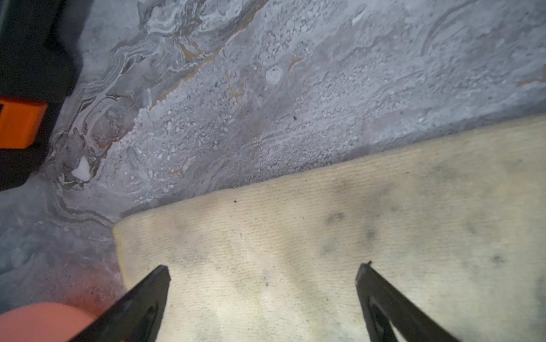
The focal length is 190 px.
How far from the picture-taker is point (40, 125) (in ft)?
0.514

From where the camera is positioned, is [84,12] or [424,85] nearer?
[424,85]

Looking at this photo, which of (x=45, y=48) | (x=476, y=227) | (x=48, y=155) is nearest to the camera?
(x=476, y=227)

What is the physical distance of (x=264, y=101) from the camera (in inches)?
4.60

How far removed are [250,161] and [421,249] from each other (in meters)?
0.106

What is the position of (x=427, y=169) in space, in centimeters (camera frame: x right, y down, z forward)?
(8.5, 0.1, 10.0)

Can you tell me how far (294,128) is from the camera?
0.114 m

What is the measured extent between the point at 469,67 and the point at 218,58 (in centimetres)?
13.4

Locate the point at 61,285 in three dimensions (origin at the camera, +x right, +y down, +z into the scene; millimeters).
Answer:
(-184, 99, 172)

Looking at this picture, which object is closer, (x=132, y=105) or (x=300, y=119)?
(x=300, y=119)

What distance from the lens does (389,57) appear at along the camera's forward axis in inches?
3.94

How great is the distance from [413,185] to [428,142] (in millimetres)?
22

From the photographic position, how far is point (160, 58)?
0.130m

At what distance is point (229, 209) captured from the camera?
5.00 inches

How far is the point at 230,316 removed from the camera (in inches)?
5.20

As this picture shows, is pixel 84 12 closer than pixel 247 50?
No

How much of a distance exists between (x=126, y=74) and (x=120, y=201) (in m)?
0.088

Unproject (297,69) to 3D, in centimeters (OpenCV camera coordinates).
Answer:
(1.9, -5.3, 11.1)

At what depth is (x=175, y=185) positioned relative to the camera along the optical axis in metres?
0.136

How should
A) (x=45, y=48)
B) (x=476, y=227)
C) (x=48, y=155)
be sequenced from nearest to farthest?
(x=476, y=227), (x=45, y=48), (x=48, y=155)

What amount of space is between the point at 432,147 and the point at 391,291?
0.071 meters

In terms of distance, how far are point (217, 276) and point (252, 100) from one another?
0.112 meters

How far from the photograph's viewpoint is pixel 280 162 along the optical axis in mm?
117
